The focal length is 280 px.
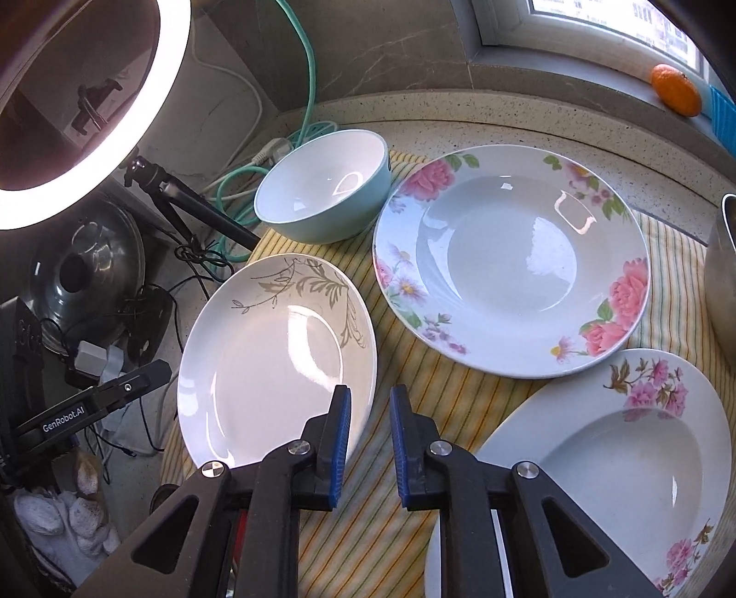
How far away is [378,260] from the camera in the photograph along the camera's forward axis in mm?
165

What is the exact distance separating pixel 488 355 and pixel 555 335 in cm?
4.3

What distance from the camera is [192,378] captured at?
20.6 cm

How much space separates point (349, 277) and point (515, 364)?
13.3cm

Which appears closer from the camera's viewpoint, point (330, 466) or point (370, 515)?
point (330, 466)

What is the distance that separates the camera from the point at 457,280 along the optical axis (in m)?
0.175

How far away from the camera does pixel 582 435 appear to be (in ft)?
0.332

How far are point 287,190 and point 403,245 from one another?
0.380ft

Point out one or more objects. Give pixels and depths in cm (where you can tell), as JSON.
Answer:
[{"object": "orange", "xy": [675, 90]}, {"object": "yellow striped cloth", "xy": [374, 477], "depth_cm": 15.0}, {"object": "steel bowl", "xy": [720, 276]}, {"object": "light green bowl", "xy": [321, 188], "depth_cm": 21.9}]

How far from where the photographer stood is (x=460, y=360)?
0.125 m

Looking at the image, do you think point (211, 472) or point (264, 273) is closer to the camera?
point (211, 472)

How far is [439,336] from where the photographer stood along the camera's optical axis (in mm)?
137

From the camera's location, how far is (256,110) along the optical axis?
0.373 meters

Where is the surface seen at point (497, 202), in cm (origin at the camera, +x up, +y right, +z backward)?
(8.8, 9.6, -18.5)

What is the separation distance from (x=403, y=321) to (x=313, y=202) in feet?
0.455

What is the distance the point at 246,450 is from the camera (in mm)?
182

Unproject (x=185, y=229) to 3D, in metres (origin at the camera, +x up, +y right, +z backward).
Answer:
(0.124, -0.253, -0.317)

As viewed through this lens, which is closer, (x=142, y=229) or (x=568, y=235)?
(x=568, y=235)
